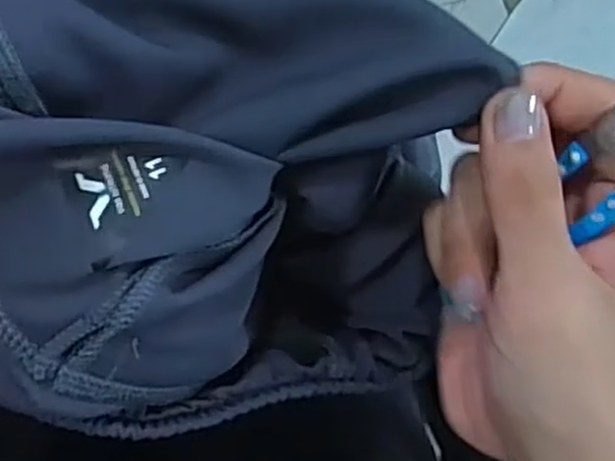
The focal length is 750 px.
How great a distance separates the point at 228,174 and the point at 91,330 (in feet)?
0.207

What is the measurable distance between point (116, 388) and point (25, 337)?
36 millimetres

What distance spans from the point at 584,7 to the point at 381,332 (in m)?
1.208

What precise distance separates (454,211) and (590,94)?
0.200ft

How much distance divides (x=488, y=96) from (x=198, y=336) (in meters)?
0.125

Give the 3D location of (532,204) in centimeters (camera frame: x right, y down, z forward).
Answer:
(6.8, -0.9, 23.6)

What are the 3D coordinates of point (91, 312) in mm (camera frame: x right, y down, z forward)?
(-65, 24, 225)

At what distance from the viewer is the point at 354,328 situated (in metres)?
0.320

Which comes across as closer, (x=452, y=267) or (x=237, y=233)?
(x=237, y=233)

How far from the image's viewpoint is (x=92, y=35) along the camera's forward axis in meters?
0.229

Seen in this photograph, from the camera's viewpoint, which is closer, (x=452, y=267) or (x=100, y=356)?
(x=100, y=356)

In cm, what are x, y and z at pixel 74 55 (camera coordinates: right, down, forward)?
(-7.5, -5.6, 23.0)

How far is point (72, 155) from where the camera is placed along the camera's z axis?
231 millimetres

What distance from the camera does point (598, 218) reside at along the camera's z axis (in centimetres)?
25.6

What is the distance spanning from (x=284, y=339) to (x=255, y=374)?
0.048 m

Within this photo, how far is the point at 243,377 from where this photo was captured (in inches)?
11.28

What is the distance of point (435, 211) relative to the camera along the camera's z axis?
0.952 feet

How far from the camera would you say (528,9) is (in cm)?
131.5

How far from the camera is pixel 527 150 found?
0.783 ft

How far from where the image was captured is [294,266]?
0.325 m

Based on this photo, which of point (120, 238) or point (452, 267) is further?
point (452, 267)
